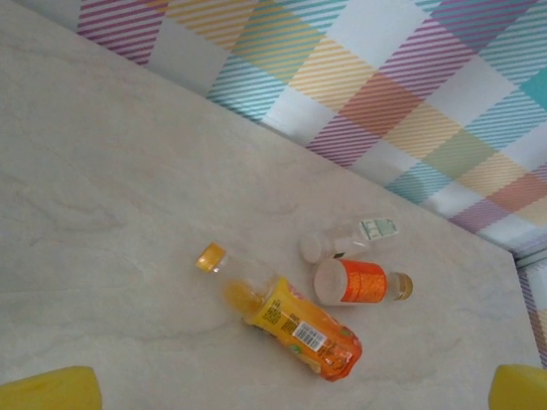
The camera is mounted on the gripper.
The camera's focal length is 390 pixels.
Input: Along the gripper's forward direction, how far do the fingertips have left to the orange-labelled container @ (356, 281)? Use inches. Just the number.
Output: 13.2
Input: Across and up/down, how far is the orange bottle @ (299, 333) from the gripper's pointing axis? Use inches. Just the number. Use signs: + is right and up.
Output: (0.3, -7.6)
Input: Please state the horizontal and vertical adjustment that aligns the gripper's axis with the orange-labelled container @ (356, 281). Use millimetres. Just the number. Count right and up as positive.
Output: (80, -181)
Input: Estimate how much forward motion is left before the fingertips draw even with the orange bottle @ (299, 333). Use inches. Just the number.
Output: 10.1
